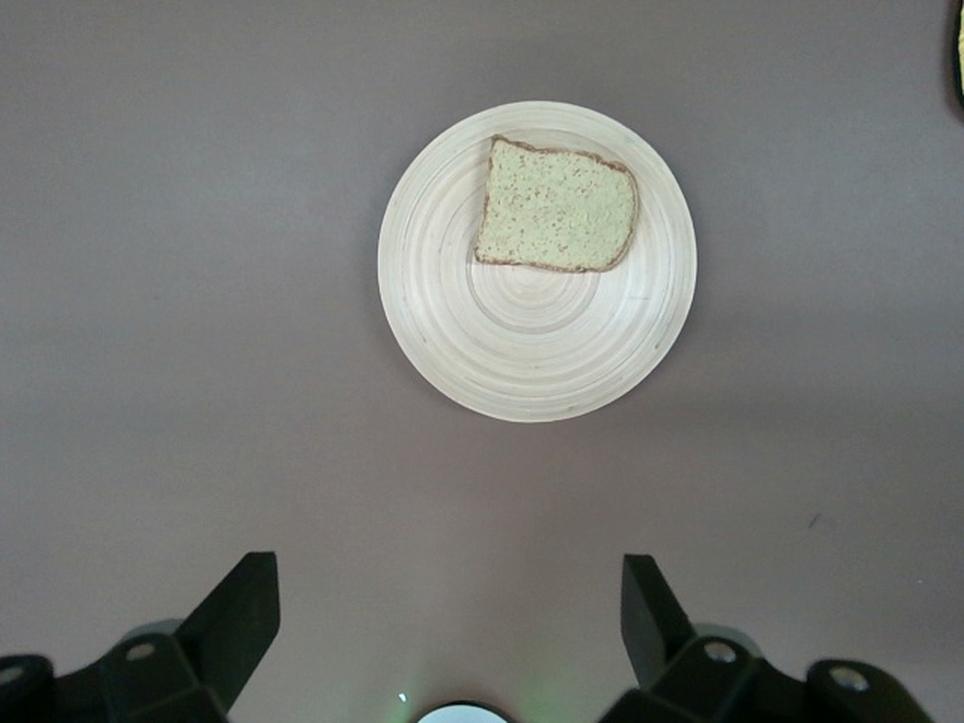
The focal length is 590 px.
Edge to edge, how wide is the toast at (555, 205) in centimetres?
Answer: The width of the toast at (555, 205) is 14.0 centimeters.
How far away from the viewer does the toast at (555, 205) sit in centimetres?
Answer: The image puts the toast at (555, 205) at a depth of 54.6 centimeters.
